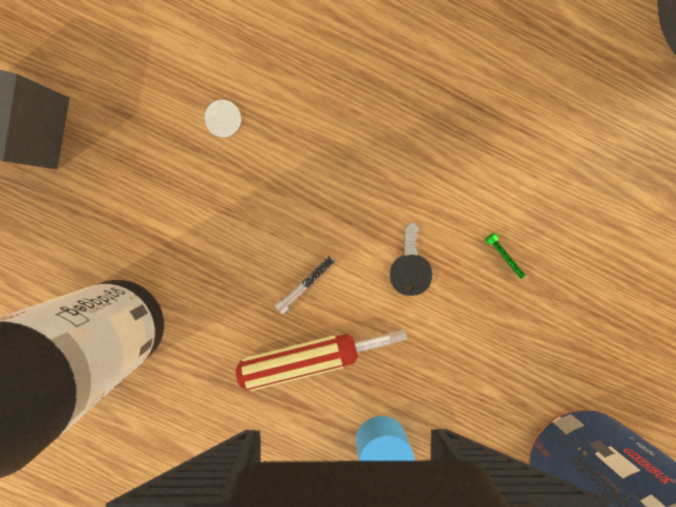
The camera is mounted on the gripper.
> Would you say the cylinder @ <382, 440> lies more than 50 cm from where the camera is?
no
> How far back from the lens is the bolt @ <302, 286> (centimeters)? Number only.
23.7
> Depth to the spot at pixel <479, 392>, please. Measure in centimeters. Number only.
25.8
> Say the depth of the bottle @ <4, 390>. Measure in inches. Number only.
4.9
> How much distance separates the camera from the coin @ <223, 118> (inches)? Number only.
9.0
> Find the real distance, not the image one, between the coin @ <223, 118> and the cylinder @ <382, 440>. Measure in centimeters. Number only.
20.5
